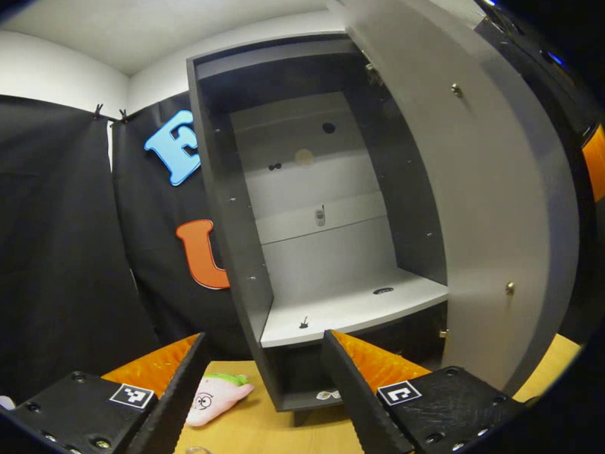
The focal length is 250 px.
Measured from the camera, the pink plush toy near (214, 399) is 18.6in away.
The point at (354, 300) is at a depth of 18.5in.
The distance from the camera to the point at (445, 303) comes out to 14.9in.
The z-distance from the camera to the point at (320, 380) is 17.9in.
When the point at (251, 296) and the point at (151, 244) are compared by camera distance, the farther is the point at (151, 244).
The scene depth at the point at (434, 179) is 14.2in.
